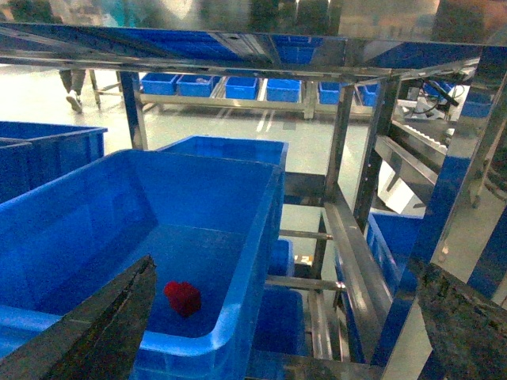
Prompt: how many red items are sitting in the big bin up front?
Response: There is one red item in the bin.

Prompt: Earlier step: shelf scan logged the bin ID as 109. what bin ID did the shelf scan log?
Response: The shelf scan logged bin ID 109.

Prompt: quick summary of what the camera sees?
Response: A large open blue bin with a small red item inside sits on a metal rack, with more blue bins around it and dark gripper fingers in the lower corners.

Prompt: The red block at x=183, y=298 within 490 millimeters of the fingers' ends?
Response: yes

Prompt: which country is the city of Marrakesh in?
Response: Morocco

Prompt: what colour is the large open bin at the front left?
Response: Blue

